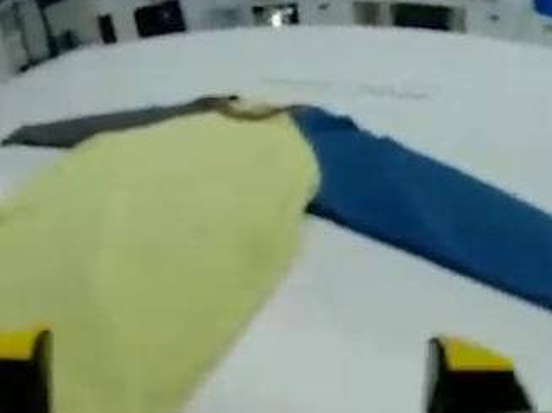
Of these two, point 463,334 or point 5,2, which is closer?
point 463,334

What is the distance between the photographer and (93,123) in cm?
53.2

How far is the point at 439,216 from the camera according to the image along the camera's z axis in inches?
10.60

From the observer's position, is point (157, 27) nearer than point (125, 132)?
No

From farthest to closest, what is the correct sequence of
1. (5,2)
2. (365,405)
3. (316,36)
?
1. (5,2)
2. (316,36)
3. (365,405)

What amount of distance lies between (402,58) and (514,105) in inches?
11.84

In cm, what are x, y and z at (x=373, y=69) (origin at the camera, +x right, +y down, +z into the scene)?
(18.9, -25.0, 61.0)

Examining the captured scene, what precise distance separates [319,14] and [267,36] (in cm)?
150.5

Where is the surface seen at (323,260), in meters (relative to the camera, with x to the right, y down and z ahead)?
(0.034, 0.039, 0.249)

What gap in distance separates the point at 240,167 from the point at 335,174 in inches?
3.76

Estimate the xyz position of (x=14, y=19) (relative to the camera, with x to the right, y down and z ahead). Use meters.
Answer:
(-4.343, -3.102, 4.094)

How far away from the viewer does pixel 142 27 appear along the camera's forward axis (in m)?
2.531

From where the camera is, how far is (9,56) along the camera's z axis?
4.271 meters

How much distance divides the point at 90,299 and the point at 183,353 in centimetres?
8.9

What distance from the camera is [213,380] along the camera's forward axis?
0.584 feet

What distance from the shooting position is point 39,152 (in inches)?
18.35

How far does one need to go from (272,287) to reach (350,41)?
0.804 metres

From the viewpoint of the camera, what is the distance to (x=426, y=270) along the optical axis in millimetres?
228

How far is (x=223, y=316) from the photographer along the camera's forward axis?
213 mm

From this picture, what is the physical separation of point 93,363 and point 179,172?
8.79 inches

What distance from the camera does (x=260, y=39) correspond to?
979mm

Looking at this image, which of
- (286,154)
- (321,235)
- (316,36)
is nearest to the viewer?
(321,235)
